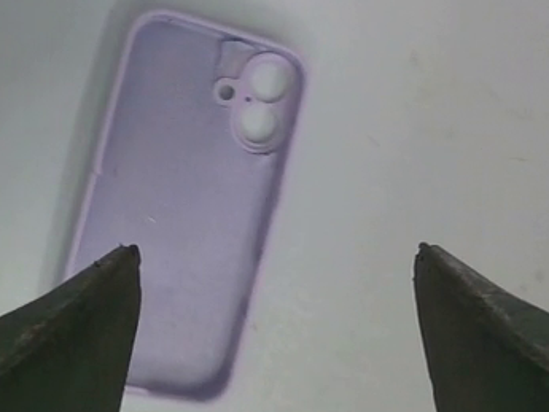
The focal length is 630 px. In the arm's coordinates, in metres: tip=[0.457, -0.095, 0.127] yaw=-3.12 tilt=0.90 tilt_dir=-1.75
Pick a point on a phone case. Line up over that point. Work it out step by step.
Phone case: at (188, 164)
Where the gripper would land: (215, 225)
Offset right in the picture ≈ -0.011 m
Offset up in the picture ≈ 0.025 m
Picture right, in the arm's axes = (cos(yaw), sin(yaw)) = (cos(-3.12), sin(-3.12)) = (-1.000, -0.022)
Picture up, in the arm's axes = (-sin(yaw), cos(yaw)) = (0.022, -1.000)
Move = offset right * picture right + offset up * picture up = -0.011 * (-1.000, -0.022) + 0.025 * (0.022, -1.000) = (0.012, -0.025) m
Goal = tip + move = (0.457, -0.095) + (0.012, -0.025) = (0.469, -0.120) m
Distance to move = sqrt(0.012^2 + (-0.025)^2) = 0.028 m
Already lined up (within 0.02 m)? 0.028 >= 0.02, so no
